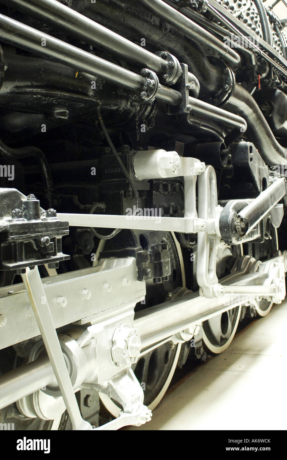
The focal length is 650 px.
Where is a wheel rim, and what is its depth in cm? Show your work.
Position in the image: (155, 364)
Edges: (115, 417), (179, 244)
Size in pixels = √((179 − 115)² + (417 − 244)²) = 184 px
True size ≈ 135.0 cm
Distance from the camera = focal length × true size ÷ size in pixels = 650 × 135.0 ÷ 184 = 476.9 cm
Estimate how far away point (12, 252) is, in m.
2.769
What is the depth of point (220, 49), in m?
4.268
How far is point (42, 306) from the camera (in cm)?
288.2
